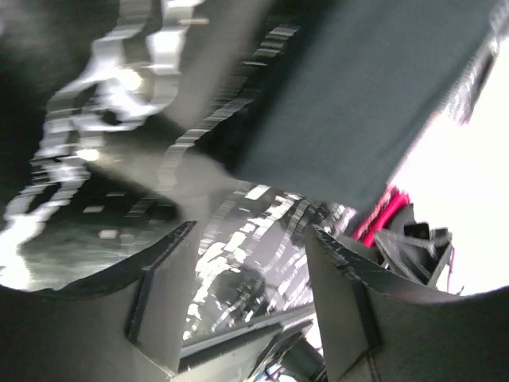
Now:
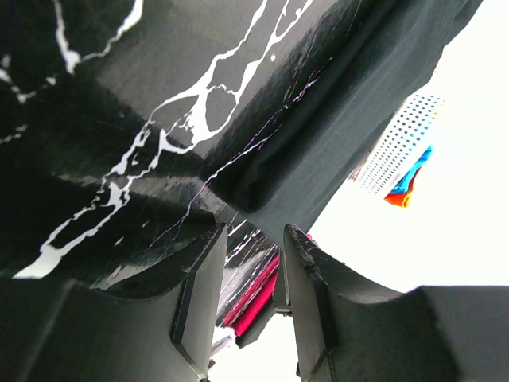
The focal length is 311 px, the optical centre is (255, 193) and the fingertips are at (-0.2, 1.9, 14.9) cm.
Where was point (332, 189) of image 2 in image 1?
[412, 132]
